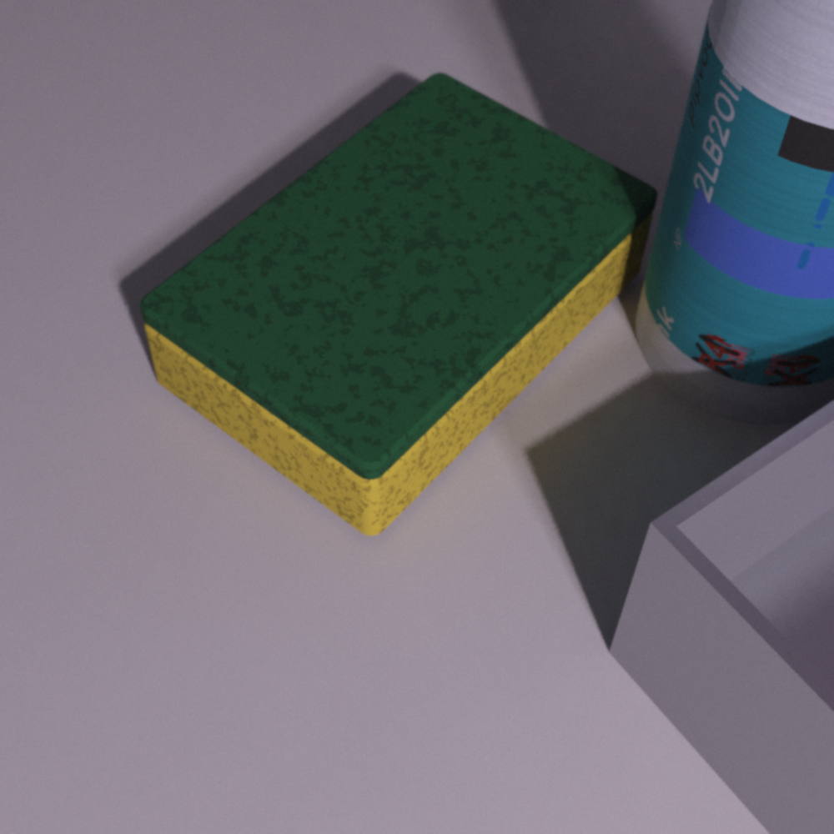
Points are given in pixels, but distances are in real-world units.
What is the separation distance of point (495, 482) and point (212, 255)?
0.277 feet

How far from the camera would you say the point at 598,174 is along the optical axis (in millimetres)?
314

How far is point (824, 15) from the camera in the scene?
0.222m

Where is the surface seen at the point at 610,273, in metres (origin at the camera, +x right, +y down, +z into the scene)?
(0.048, -0.035, 0.314)

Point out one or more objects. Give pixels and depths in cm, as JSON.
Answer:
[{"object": "sponge", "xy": [398, 296], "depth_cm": 28.9}]

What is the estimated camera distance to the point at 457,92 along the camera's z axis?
33.1cm

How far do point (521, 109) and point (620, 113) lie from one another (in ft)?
0.095

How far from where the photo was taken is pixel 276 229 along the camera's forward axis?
301 millimetres

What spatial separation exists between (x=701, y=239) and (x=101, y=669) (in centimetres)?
15.7

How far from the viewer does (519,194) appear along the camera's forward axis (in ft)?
1.015

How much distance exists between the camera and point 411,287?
29.1 centimetres

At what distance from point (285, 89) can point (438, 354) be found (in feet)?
0.443

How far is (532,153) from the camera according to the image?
0.318 meters

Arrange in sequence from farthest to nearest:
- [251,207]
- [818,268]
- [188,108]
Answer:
[188,108], [251,207], [818,268]

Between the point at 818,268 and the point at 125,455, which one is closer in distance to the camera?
the point at 818,268

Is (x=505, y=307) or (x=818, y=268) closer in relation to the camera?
(x=818, y=268)

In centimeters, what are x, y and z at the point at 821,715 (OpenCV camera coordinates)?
(6.7, 4.9, 21.1)

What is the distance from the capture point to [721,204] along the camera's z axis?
26.2 centimetres
